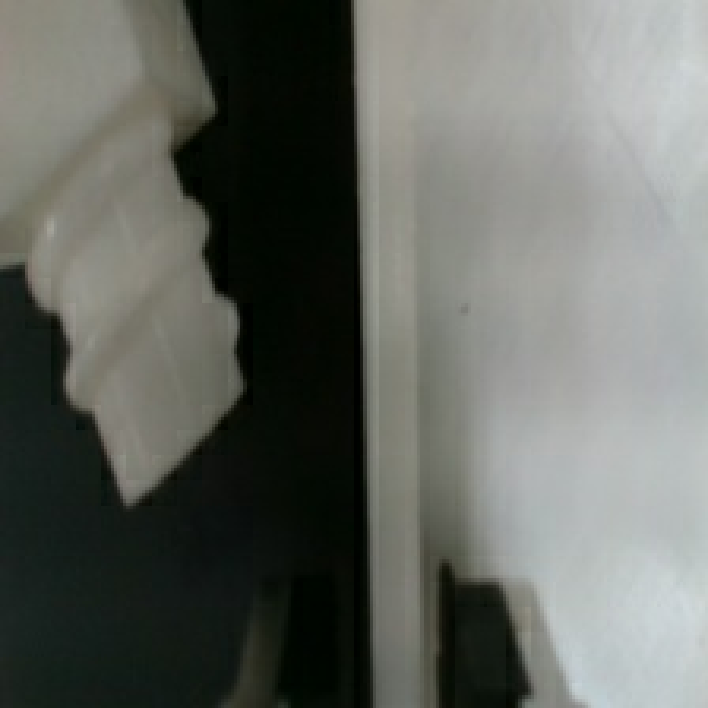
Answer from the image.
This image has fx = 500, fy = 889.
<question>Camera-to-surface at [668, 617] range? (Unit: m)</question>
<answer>0.095 metres</answer>
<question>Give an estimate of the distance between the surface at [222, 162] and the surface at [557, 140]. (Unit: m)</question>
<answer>0.059 metres</answer>
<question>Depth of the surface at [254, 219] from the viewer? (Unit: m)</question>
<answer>0.090 metres</answer>
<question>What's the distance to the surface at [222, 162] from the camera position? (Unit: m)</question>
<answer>0.089 metres</answer>
